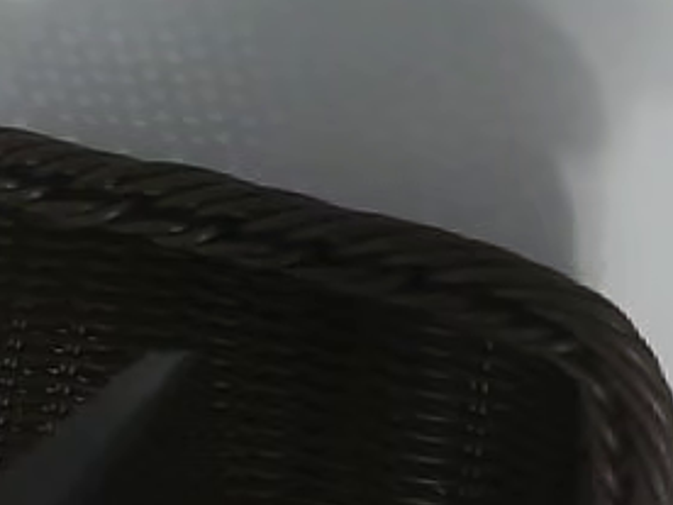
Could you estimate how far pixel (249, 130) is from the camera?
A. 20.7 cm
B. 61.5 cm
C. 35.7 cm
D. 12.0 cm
C
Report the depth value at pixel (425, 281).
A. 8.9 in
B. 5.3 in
A
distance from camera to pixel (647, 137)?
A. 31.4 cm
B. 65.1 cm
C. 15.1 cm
A
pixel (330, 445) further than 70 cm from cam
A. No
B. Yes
A
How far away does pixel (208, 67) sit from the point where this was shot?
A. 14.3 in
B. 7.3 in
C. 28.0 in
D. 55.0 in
A
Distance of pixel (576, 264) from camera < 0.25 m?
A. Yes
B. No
B
